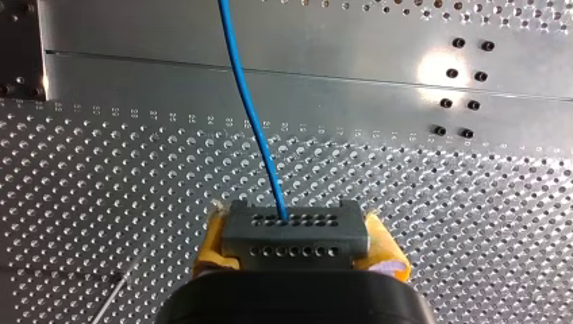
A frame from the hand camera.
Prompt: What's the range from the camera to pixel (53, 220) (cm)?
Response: 47.1 centimeters

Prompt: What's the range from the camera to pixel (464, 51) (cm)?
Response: 41.4 centimeters

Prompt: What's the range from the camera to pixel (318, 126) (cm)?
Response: 43.8 centimeters

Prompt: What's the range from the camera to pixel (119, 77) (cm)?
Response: 42.1 centimeters

